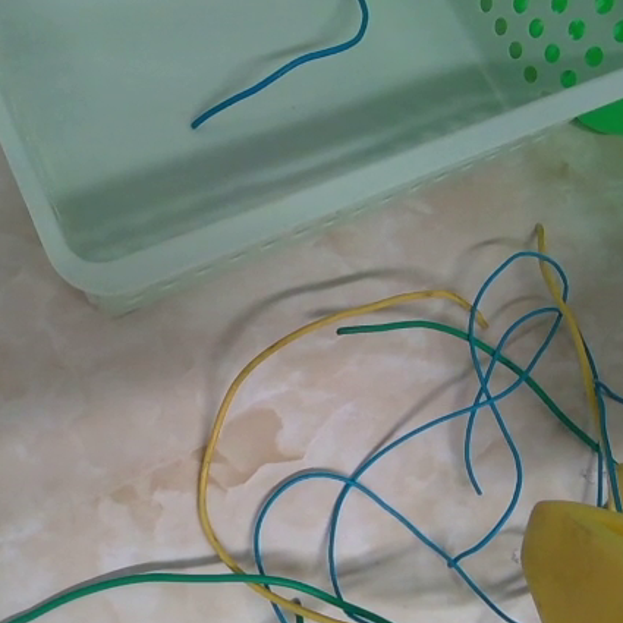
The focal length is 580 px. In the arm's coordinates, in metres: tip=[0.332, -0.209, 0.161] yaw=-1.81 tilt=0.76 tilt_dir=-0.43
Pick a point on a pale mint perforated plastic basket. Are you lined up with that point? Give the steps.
Pale mint perforated plastic basket: pixel (98, 54)
Going straight down, the gripper lands at: (173, 501)
Error right in the image ≈ -0.043 m
Error up in the image ≈ 0.203 m
Image right, in the arm's axes = (cos(yaw), sin(yaw)) = (cos(-1.81), sin(-1.81)) = (-0.237, -0.972)
Image up, in the arm's axes = (-sin(yaw), cos(yaw)) = (0.972, -0.237)
Move = error right × image right + error up × image up = -0.043 × (-0.237, -0.972) + 0.203 × (0.972, -0.237) = (0.208, -0.006) m
Goal = tip + move = (0.332, -0.209) + (0.208, -0.006) = (0.540, -0.215) m
Distance to move = √(0.208² + (-0.006)²) = 0.208 m
Lined up (within 0.02 m)? 0.208 ≥ 0.02, so no
